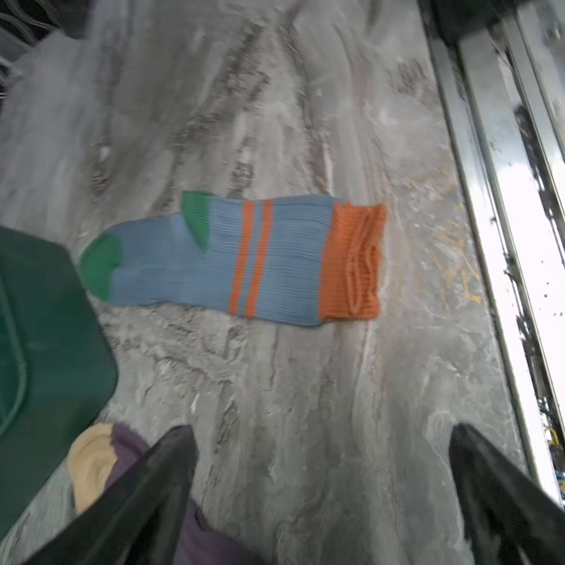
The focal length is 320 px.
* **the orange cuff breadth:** 4.4 cm.
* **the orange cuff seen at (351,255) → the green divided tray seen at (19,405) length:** 26.9 cm.
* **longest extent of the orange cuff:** 8.1 cm.
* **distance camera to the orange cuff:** 23.2 cm.
